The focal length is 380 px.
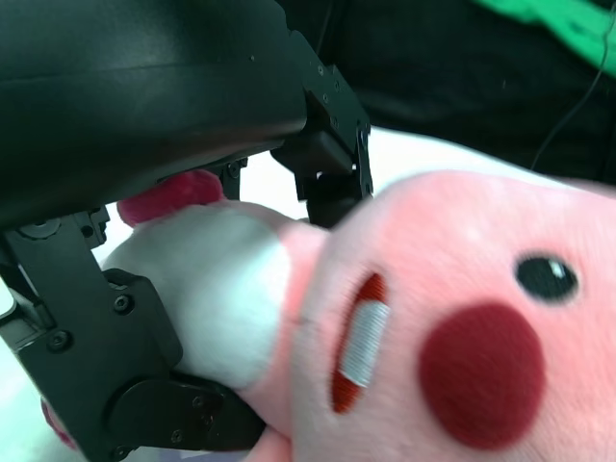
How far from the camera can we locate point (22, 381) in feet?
0.599

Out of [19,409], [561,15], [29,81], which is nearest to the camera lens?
[29,81]

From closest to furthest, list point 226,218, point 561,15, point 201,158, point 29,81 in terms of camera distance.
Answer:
1. point 29,81
2. point 201,158
3. point 226,218
4. point 561,15

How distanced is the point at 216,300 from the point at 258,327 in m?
0.012

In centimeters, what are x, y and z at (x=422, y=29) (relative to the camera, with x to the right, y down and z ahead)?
(18.6, -34.5, 64.6)

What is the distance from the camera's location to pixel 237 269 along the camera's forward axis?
0.092 metres

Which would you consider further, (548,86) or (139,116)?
(548,86)

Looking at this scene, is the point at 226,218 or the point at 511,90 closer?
the point at 226,218

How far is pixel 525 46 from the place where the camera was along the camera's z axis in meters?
0.617

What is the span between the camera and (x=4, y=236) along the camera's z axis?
2.56 inches

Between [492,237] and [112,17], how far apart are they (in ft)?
0.246

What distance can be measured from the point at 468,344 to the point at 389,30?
70.9 cm

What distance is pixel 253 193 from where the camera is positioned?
315mm

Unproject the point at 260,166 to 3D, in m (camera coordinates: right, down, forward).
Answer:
(-0.047, -0.057, 0.338)

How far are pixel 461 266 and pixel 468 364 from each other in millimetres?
18

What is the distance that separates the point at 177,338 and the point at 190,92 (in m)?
0.054

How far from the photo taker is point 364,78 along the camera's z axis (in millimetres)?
711

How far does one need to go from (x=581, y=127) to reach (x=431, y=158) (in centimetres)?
41.5

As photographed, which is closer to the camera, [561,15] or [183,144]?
[183,144]

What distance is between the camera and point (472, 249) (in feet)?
0.238

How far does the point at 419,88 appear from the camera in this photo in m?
0.692

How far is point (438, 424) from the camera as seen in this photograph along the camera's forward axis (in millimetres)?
67

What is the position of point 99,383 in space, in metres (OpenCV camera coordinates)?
(-0.043, 0.030, 0.075)
